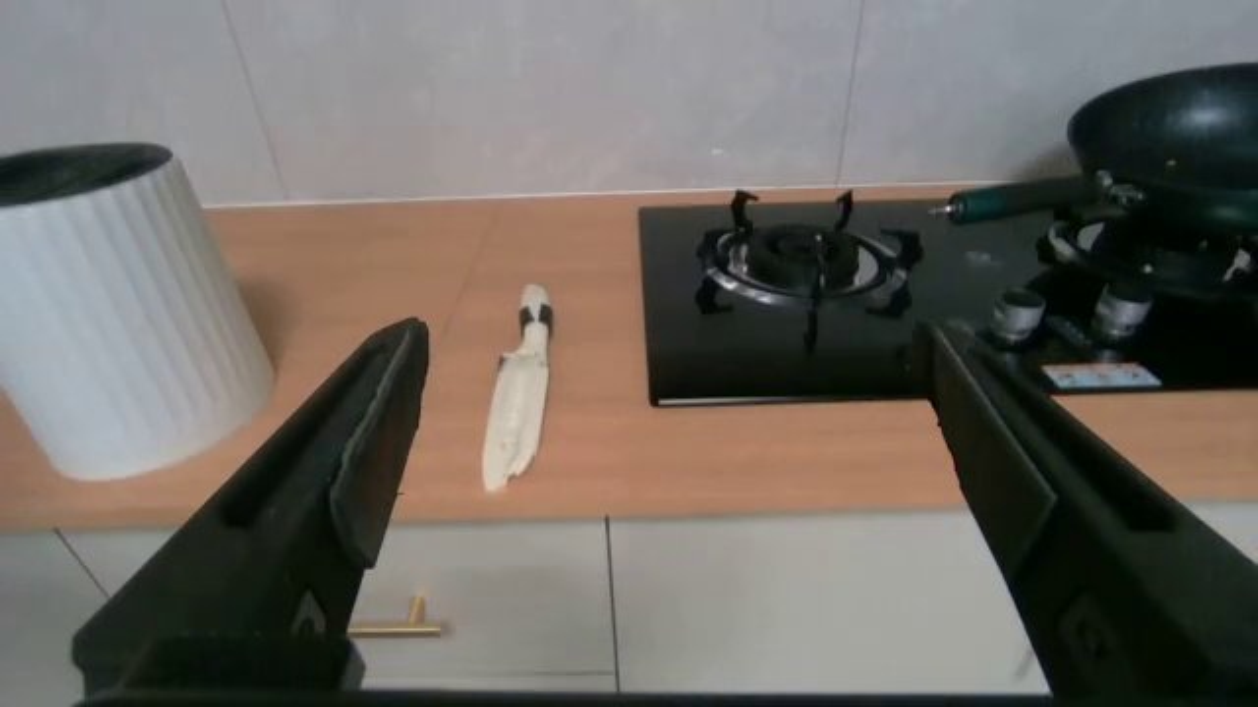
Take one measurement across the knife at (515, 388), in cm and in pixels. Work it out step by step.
Real size ~ 4.0 cm
Opposite edges: (495, 385), (545, 394)
Size in the image = sqrt((545 - 495)**2 + (394 - 385)**2) = 51 px
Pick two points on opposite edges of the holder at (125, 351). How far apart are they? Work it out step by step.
Real size ~ 23.4 cm
Opposite edges: (36, 152), (175, 462)
Size in the image = sqrt((175 - 36)**2 + (462 - 152)**2) = 340 px
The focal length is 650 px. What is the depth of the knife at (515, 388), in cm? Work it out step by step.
Distance = focal length * real size / size in the image = 650 * 4.0 / 51 = 51.0 cm
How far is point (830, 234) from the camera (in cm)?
71.2
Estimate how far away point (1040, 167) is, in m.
0.927
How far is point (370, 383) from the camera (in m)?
0.110
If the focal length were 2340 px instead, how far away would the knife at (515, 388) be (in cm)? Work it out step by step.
Distance = focal length * real size / size in the image = 2340 * 4.0 / 51 = 183.5 cm
